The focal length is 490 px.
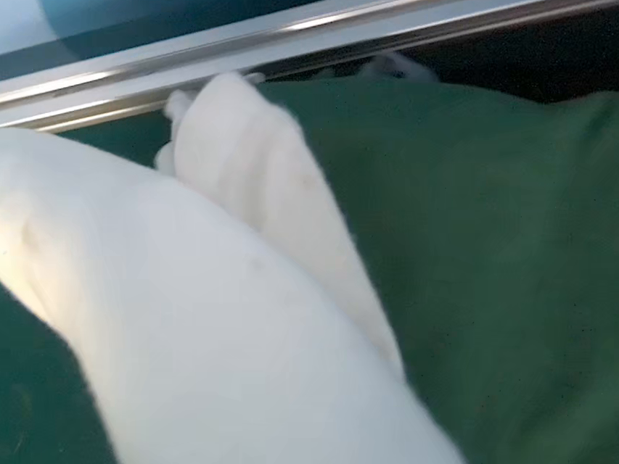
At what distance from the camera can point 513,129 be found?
9.09 inches

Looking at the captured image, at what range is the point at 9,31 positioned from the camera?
27.4 centimetres

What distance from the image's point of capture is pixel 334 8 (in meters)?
0.29

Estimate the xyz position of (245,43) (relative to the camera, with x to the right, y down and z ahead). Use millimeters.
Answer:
(-39, -108, 284)

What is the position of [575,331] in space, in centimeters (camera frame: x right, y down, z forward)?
(10.0, 3.4, 22.9)

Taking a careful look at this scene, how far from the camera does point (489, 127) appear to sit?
23.0cm

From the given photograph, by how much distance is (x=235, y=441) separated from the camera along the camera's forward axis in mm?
75

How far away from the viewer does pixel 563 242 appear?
226 millimetres

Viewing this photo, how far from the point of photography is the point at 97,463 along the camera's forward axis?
1.085 feet

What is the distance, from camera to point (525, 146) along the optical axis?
9.04 inches

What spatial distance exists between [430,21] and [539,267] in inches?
5.93

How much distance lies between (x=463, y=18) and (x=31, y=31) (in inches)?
10.77

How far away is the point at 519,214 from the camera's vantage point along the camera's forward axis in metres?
0.23

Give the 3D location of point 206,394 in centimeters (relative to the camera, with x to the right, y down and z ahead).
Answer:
(-1.7, 2.3, 7.9)
